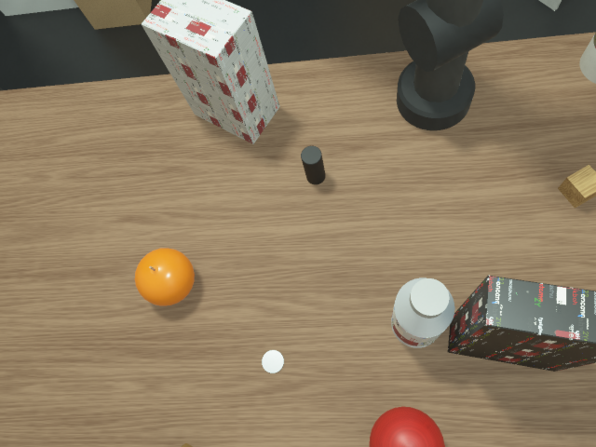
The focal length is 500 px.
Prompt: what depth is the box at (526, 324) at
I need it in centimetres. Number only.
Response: 33.6

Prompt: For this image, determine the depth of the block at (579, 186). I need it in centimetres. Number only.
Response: 51.5

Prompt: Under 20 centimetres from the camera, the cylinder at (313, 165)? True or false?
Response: False.

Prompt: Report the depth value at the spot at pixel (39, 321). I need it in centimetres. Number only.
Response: 57.3

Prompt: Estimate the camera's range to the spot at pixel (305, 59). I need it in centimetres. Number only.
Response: 171.6

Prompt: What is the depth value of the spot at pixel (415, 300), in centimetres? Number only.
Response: 39.7

